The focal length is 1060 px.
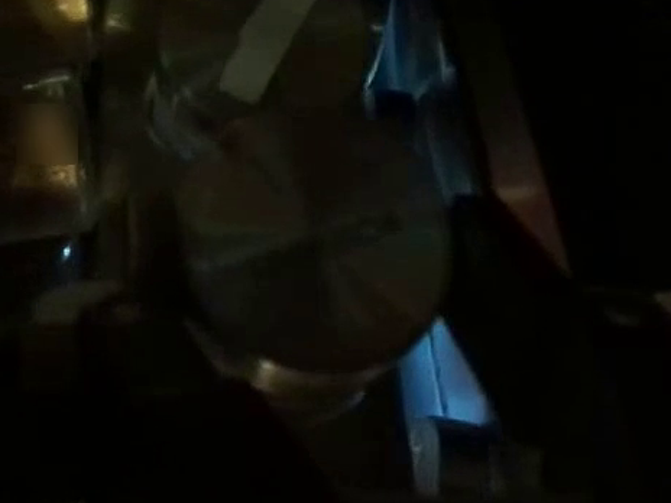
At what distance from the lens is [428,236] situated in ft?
0.529

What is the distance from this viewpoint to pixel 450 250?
16.3 centimetres

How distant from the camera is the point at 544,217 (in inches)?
11.15

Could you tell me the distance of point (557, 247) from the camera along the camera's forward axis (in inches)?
10.98

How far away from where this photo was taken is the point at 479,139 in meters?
0.298

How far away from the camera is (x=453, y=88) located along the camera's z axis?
31.2 cm

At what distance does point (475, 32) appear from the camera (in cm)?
31.7
